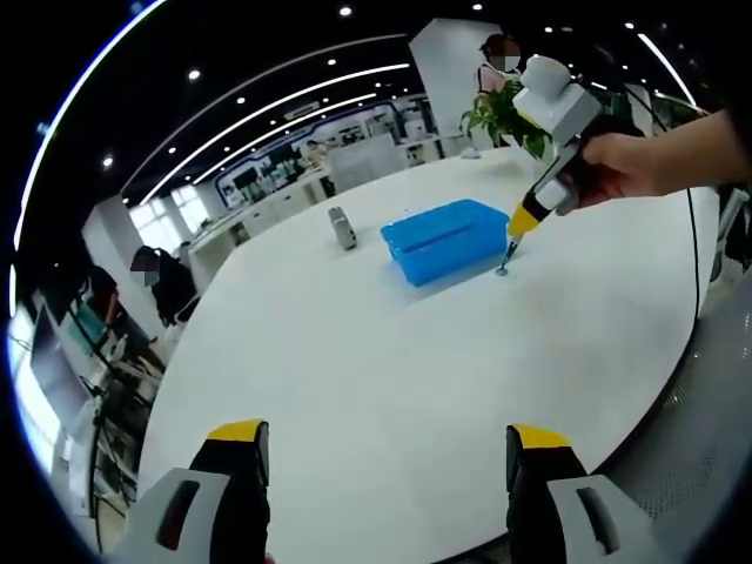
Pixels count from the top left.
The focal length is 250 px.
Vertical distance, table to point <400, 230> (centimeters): 3.9
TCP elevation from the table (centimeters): 8.3
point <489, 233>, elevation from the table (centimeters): 3.8
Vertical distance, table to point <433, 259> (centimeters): 3.3
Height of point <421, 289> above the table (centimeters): 0.0
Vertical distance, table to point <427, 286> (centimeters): 0.0
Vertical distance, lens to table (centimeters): 19.8
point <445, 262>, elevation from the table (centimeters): 2.1
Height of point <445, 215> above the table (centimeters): 3.6
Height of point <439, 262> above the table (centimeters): 2.5
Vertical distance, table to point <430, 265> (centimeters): 2.6
